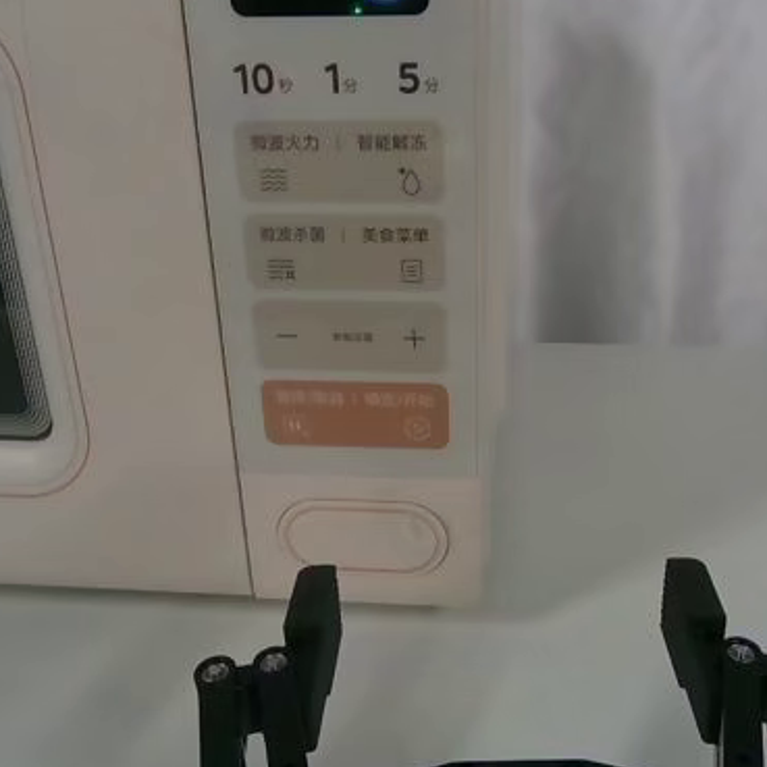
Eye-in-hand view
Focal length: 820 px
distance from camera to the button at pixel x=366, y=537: 28 cm.
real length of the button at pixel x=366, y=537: 6 cm.
